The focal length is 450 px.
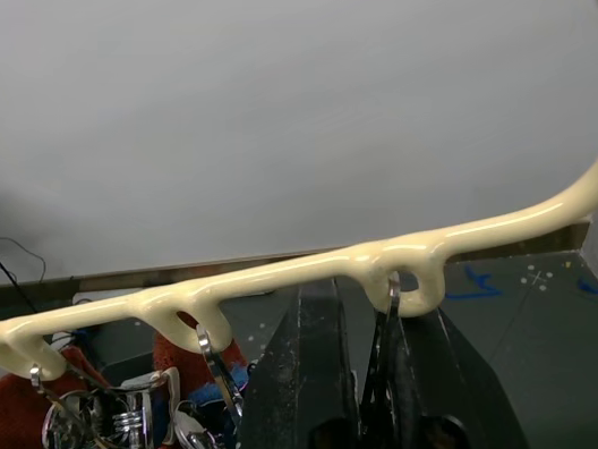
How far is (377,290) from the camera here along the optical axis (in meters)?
0.076

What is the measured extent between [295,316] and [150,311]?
0.030 m

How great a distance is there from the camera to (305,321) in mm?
75

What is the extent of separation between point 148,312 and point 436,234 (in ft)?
0.183

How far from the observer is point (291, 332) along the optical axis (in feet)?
0.242

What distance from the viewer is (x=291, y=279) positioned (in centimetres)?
8.1

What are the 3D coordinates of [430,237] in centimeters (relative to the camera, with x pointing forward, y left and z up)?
(7.3, -2.2, -0.2)

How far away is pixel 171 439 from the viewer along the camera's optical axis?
0.343ft

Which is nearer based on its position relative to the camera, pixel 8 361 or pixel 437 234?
pixel 437 234

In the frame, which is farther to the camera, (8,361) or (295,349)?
(8,361)

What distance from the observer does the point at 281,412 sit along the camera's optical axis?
6.1 cm

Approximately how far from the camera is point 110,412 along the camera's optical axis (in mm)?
103

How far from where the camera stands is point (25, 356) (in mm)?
100

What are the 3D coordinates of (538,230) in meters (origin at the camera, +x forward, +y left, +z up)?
(0.069, -0.038, -0.001)

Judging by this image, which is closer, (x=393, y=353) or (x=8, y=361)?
(x=393, y=353)

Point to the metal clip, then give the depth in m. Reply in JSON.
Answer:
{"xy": [384, 349], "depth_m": 0.077}
